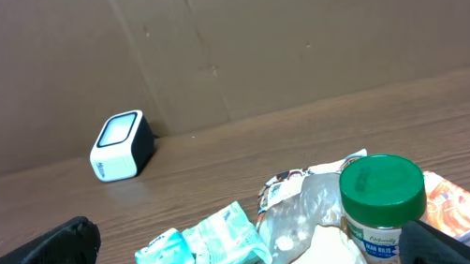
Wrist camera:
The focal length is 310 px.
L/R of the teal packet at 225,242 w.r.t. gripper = left
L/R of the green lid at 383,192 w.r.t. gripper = right
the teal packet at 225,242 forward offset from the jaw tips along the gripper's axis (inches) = 6.5
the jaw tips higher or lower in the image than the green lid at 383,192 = lower
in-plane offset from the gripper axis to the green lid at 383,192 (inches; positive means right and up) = 3.8, -2.8
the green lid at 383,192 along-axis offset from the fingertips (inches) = 4.7
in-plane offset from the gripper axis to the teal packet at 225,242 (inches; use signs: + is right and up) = -1.3, -6.7
